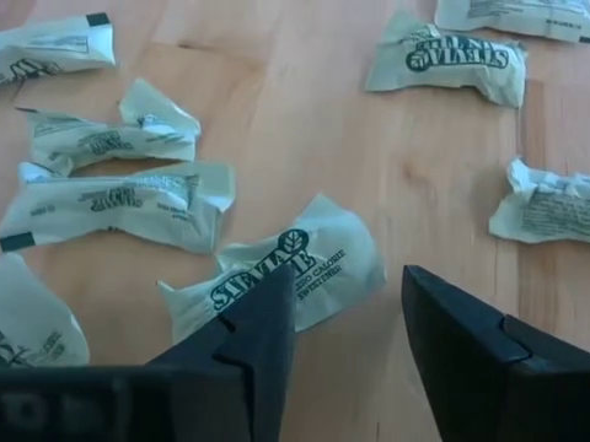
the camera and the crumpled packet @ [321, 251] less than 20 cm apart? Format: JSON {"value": true}
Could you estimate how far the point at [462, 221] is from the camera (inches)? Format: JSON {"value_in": 4.6}
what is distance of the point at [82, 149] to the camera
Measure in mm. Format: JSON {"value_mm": 116}
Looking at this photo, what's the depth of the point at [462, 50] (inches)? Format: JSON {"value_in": 5.0}
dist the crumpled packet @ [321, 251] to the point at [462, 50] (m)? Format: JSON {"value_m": 0.081}
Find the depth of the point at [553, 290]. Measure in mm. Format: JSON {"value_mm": 110}
